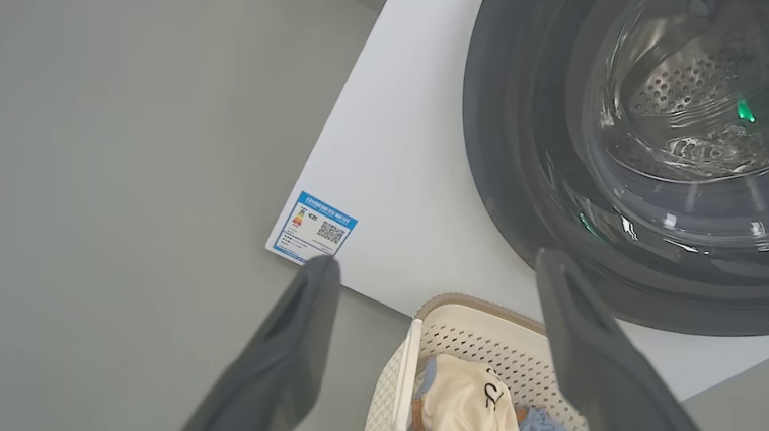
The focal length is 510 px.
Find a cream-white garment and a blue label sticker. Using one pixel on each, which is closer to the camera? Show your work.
Cream-white garment: pixel (467, 409), depth: about 46.5 cm
Blue label sticker: pixel (314, 232), depth: about 53.0 cm
Compare the depths: 46.5 < 53.0
Closer: cream-white garment
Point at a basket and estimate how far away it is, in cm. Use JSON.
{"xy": [463, 328], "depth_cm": 54.5}
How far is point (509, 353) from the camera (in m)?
0.57
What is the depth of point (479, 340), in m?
0.56
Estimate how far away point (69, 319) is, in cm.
43.4
